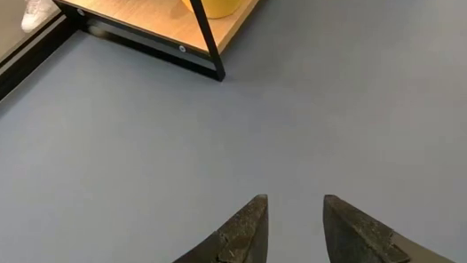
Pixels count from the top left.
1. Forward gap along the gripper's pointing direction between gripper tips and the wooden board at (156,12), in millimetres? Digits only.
243
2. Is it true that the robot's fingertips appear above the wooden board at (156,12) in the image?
no
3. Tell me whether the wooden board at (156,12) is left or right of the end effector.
left
